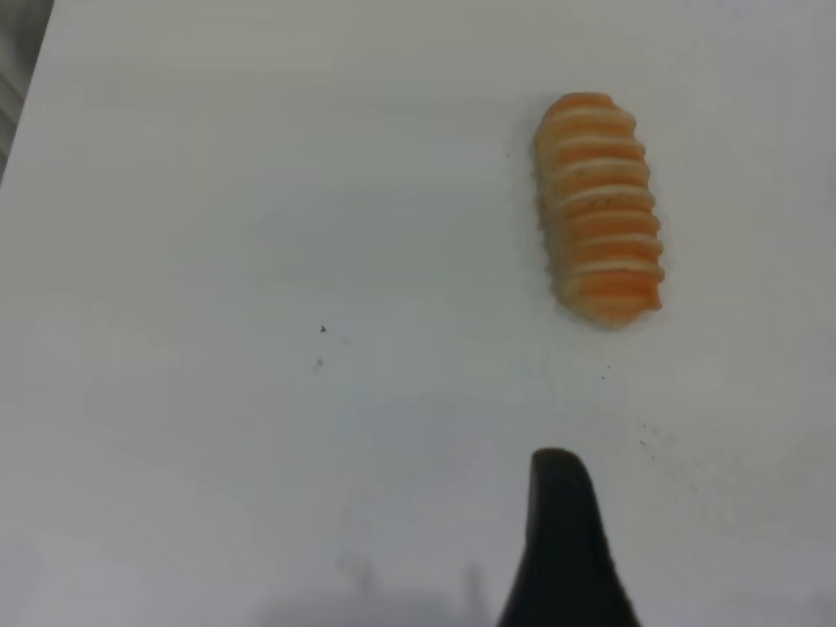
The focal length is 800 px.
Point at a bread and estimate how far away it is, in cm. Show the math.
Location: (601, 207)
Opposite edges: (573, 93), (621, 327)
Size in the image = √((621 - 573)² + (327 - 93)²) = 239 px
True size ≈ 14.9 cm
Distance = focal length × true size / size in the image = 800 × 14.9 / 239 = 49.9 cm
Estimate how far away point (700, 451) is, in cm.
44.9
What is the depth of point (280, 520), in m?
0.432
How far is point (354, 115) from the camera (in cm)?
52.0
